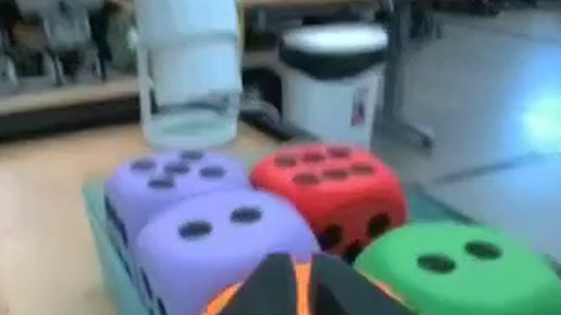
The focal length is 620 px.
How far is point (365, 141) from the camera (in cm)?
285.0
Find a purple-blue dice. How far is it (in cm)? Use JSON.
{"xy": [202, 245], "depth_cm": 29.6}
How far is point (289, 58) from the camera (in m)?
2.715
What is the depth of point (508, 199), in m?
2.622
